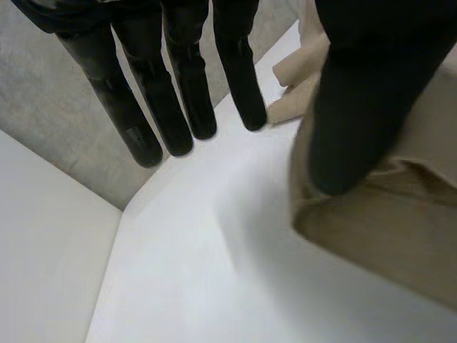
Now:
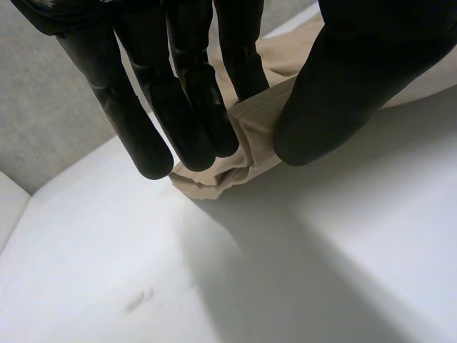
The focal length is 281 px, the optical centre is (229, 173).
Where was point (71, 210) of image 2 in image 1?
[169, 221]
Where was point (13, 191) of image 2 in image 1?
[103, 208]
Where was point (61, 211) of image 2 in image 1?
[157, 225]
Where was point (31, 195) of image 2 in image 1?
[122, 211]
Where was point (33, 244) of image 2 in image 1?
[133, 273]
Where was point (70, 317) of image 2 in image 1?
out of view
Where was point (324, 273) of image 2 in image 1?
out of view
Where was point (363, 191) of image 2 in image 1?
out of view
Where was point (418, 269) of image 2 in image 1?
out of view
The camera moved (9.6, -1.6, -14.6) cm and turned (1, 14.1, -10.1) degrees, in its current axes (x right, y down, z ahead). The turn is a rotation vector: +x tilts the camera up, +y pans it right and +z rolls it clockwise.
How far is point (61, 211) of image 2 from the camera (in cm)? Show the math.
Same point in image 1: (157, 225)
Lens distortion: small
Without the rotation = (157, 225) rotated by (-1, -14.1, 10.1) degrees = (67, 214)
Disparity in x = 67 - 61 = 6 px, too small to triangulate
Depth by eye ≈ 47.9 cm
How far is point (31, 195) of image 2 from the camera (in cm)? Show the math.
Same point in image 1: (122, 211)
Lens distortion: small
Without the rotation = (122, 211) rotated by (-1, -14.1, 10.1) degrees = (26, 193)
Disparity in x = 26 - 31 = -5 px, too small to triangulate
Depth by eye ≈ 69.3 cm
